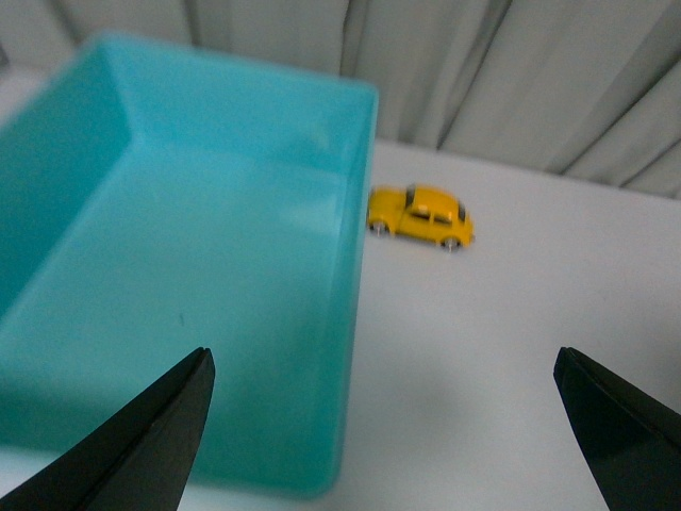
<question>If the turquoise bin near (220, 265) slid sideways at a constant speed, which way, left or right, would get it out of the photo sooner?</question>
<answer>left</answer>
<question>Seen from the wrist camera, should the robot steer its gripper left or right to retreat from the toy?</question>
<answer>left</answer>
